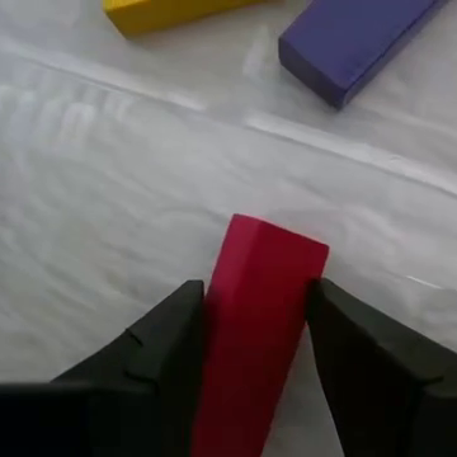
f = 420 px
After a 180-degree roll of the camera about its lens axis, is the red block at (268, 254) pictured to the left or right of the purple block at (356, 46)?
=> Right.
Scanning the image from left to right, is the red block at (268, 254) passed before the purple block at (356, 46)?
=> Yes.
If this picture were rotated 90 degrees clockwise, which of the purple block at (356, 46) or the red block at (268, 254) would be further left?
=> The red block.
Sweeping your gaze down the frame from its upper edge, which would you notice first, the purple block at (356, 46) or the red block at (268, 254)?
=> The purple block.
